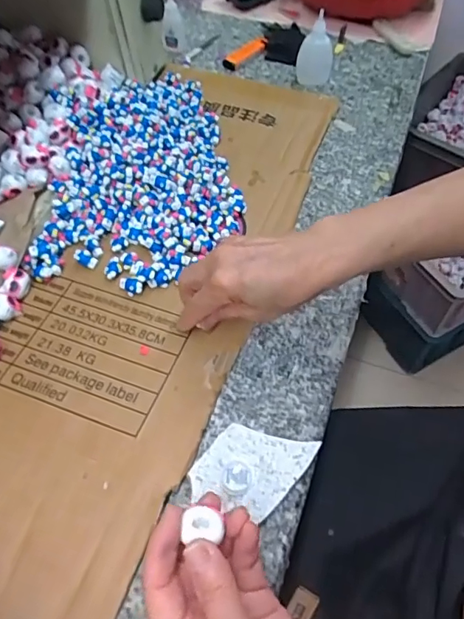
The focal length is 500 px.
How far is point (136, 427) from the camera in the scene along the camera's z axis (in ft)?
1.250

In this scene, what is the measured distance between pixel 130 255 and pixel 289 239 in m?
0.170

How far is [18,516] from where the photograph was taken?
35.1 centimetres

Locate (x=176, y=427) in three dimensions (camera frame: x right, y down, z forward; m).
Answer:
(-0.042, 0.089, 0.382)

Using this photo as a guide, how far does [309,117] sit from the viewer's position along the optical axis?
59.3 cm

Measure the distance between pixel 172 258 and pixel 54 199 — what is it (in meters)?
0.144

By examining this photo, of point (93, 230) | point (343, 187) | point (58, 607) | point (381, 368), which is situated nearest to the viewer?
point (58, 607)

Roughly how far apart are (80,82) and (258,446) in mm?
440

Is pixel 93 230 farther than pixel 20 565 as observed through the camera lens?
Yes

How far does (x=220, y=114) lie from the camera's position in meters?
0.607

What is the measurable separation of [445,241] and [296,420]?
6.94 inches

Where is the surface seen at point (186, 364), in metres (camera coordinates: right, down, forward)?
(-0.038, 0.045, 0.413)

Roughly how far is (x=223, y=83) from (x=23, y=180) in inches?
12.09

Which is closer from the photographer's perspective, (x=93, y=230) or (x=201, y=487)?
(x=201, y=487)

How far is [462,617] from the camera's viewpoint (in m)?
0.332

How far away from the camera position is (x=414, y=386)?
1.208 metres

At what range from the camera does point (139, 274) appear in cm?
44.6

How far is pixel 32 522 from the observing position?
34.9cm

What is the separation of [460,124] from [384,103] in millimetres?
570

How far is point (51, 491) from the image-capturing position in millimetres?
357

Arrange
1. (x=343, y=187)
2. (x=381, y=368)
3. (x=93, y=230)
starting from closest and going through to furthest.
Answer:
(x=93, y=230) < (x=343, y=187) < (x=381, y=368)

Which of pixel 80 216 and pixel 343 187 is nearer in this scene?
pixel 80 216

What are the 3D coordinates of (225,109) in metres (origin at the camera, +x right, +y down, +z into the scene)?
(-0.008, -0.251, 0.614)
